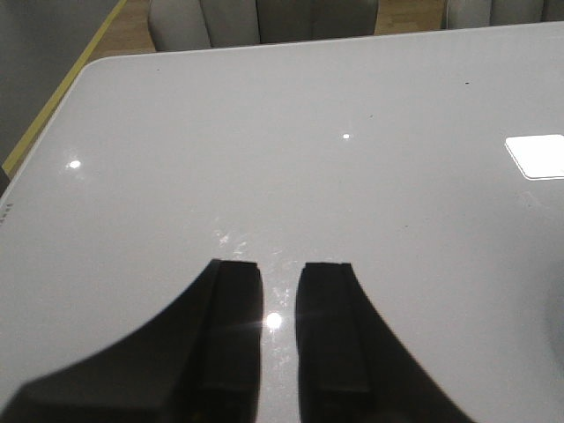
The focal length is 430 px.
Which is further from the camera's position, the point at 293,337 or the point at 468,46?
the point at 468,46

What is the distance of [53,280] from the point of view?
1.414ft

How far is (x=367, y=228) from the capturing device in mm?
450

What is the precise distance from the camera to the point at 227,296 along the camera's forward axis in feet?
0.320

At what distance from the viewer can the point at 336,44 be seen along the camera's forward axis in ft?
2.489

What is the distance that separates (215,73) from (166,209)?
31.0 cm

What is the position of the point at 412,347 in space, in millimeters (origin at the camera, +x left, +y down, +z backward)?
(-106, 127, -355)

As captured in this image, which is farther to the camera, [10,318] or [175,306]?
[10,318]

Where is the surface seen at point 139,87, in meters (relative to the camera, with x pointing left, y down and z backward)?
(0.230, -0.167, -0.699)

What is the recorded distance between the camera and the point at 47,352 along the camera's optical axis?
376mm

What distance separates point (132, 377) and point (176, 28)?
3.033ft

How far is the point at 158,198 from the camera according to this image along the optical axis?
1.665 ft

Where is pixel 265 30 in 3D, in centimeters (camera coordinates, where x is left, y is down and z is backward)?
(4.0, -37.6, -101.2)

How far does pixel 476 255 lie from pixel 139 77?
582 mm

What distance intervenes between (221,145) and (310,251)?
0.706ft

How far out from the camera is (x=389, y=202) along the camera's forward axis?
47.5 cm

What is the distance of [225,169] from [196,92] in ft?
0.656

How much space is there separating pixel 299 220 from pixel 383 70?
1.117 feet

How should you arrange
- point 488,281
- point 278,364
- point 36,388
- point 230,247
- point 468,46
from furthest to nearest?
1. point 468,46
2. point 230,247
3. point 488,281
4. point 278,364
5. point 36,388

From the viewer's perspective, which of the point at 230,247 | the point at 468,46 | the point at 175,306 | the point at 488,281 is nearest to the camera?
the point at 175,306

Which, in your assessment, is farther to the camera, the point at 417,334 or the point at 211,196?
the point at 211,196

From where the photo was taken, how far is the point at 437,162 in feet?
1.697

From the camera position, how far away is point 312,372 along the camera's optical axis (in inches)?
2.88
